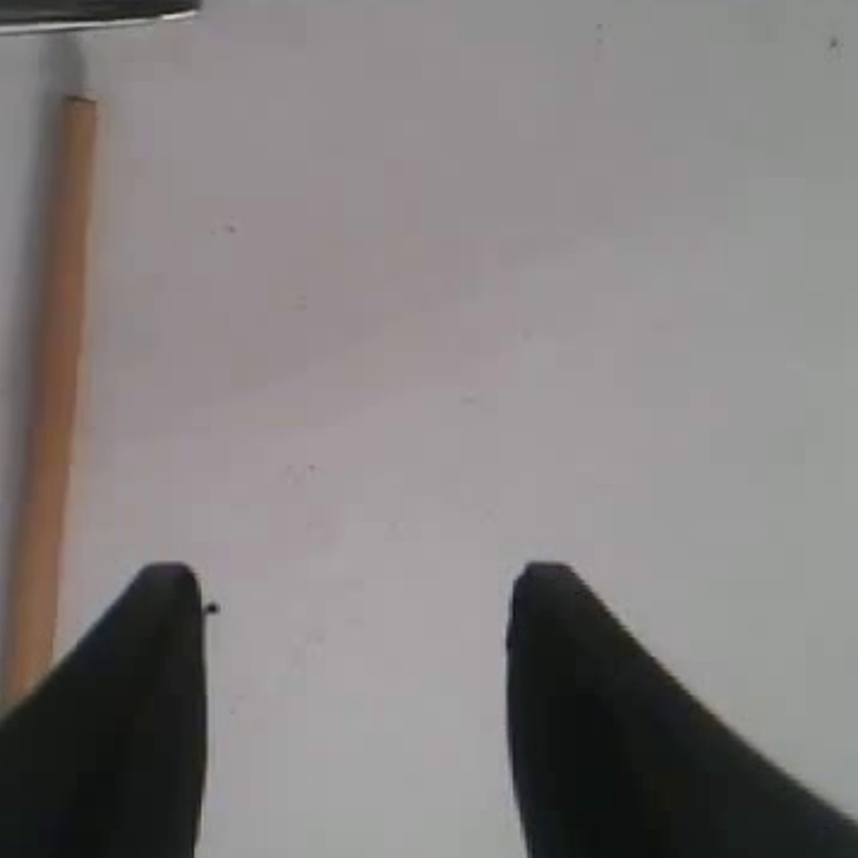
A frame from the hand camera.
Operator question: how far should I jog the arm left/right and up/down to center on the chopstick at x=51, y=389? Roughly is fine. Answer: left: 2 inches; up: 0 inches
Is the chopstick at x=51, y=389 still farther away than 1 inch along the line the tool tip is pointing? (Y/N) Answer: Y
